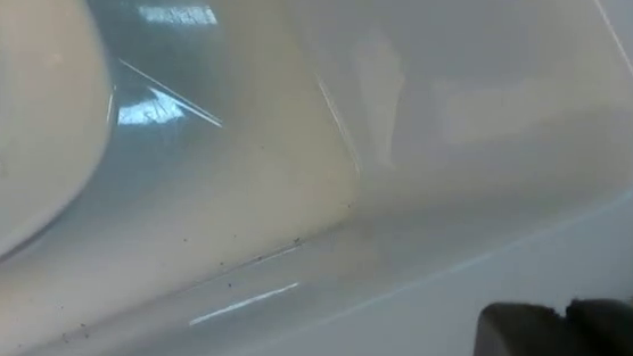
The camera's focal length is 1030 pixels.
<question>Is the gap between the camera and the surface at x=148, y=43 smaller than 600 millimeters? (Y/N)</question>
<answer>Y.</answer>
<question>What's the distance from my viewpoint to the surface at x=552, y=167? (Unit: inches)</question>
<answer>Roughly 10.2 inches.</answer>
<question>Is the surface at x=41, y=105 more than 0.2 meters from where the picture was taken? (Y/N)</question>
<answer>Y.</answer>
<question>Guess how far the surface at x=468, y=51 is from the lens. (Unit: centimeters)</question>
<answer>About 27.7 centimeters.</answer>
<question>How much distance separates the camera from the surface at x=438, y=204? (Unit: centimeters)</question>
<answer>The camera is 31.1 centimeters from the surface at x=438, y=204.</answer>
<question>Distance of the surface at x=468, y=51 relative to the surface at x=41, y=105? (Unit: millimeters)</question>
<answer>The distance is about 125 millimeters.</answer>
